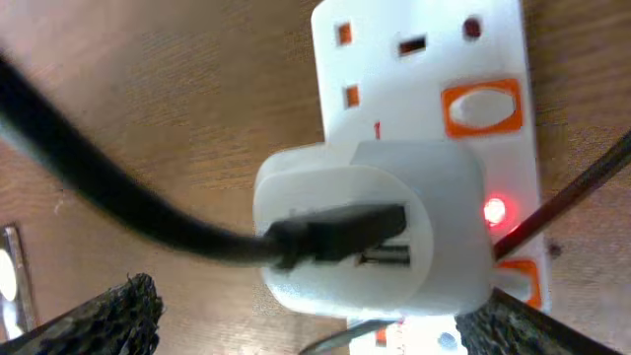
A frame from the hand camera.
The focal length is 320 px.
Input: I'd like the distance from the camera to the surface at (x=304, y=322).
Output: About 16.2 centimeters.
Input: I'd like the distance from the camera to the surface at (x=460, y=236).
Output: About 6.9 centimeters.
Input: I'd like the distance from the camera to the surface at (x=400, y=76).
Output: About 10.4 centimeters.
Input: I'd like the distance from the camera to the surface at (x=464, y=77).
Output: About 9.5 centimeters.
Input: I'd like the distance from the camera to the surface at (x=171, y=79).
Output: About 20.0 centimeters.
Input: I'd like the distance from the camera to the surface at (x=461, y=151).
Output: About 7.4 centimeters.
